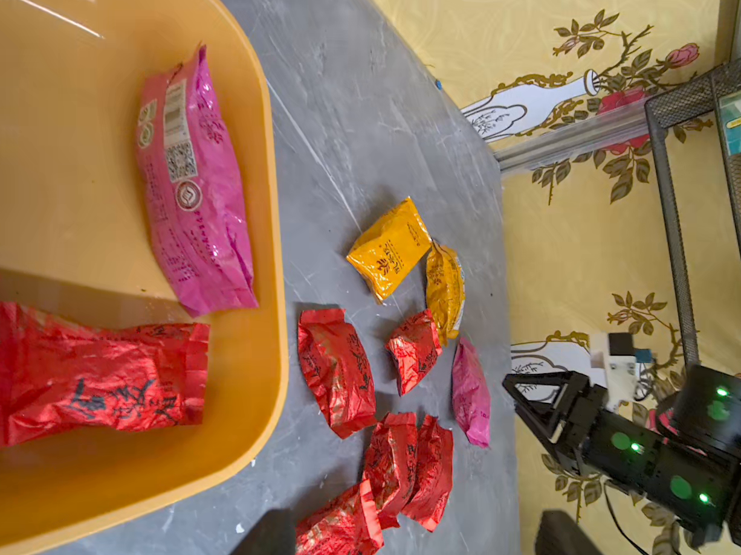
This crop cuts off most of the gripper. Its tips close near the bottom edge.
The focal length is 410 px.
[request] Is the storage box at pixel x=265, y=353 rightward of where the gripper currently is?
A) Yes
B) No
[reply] B)
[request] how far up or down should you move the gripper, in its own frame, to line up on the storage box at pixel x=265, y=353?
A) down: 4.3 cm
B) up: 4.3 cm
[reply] A)
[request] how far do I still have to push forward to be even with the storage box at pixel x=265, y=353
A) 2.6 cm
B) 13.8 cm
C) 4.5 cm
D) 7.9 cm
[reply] B)
